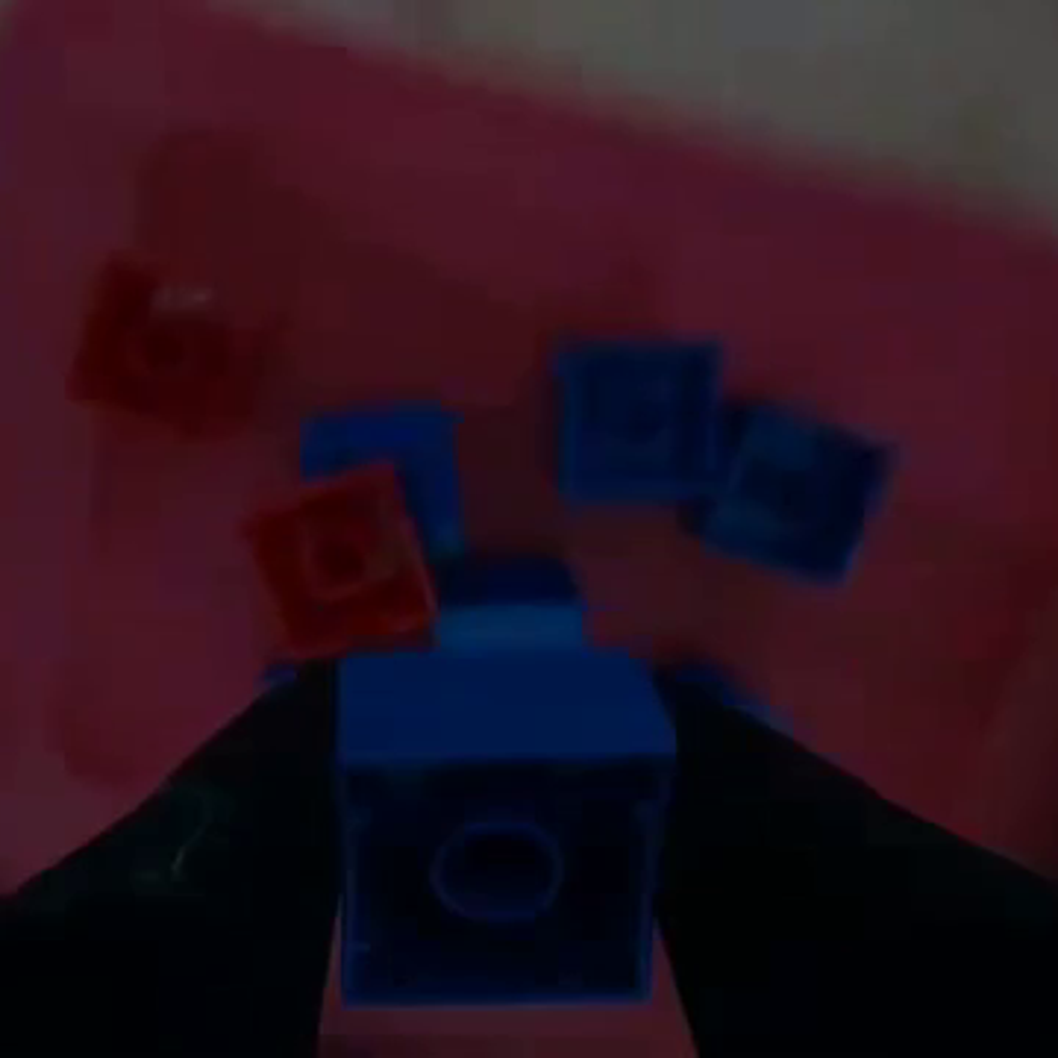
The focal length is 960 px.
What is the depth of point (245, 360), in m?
0.210
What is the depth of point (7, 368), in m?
0.219
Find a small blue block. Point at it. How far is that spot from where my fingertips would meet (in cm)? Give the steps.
Where the fingertips would meet: at (495, 696), depth ≈ 10.9 cm
Small blue block: at (789, 512), depth ≈ 20.1 cm
Ahead = object depth - fingertip depth = 20.1 - 10.9 = 9.2 cm
Right of the fingertips ≈ 7.1 cm
Down from the fingertips ≈ -2.3 cm
Distance = √(ahead² + right² + down²) = √(9.2² + 7.1² + (-2.3)²) = 11.8 cm
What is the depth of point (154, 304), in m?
0.203
